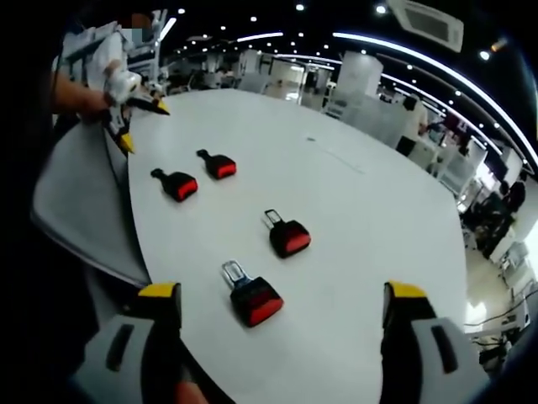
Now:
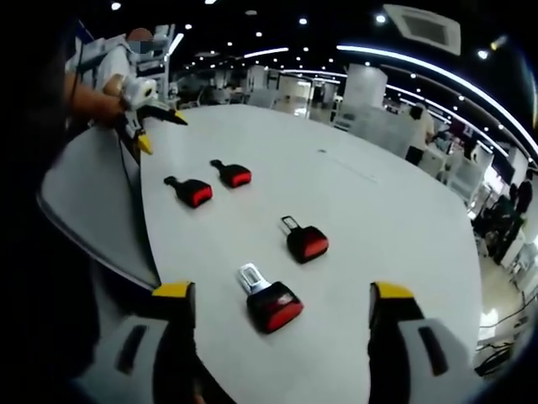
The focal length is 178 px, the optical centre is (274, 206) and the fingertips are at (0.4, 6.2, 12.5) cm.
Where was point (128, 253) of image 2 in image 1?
[118, 252]
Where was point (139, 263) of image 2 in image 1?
[129, 261]
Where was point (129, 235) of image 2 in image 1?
[119, 232]
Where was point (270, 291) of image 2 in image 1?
[252, 287]
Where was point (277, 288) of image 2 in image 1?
[259, 283]
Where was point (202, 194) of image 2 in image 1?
[187, 187]
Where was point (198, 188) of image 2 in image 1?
[184, 181]
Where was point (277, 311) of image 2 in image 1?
[258, 306]
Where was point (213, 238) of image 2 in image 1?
[199, 233]
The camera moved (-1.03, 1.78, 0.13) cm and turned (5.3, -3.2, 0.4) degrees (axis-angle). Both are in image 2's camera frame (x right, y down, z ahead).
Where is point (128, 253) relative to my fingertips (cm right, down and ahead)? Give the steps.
Match in image 1: (118, 252)
Lens distortion: too large to triangulate
Estimated depth ≈ 16.9 cm
Right of the camera ≈ -19.2 cm
Down from the camera ≈ 6.2 cm
From the fingertips = (right, down, depth) - fingertips = (-19.2, 6.2, 16.9) - (0.4, 6.2, 12.5) = (-19.6, 0.0, 4.4) cm
Between the fingers? no
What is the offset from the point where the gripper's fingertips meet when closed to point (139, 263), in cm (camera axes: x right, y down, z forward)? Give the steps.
Match in image 1: (129, 261)
Lens distortion: too large to triangulate
Estimated depth ≈ 18.5 cm
Right of the camera ≈ -18.8 cm
Down from the camera ≈ 8.0 cm
From the fingertips = (right, down, depth) - fingertips = (-18.8, 8.0, 18.5) - (0.4, 6.2, 12.5) = (-19.2, 1.8, 6.0) cm
Between the fingers? no
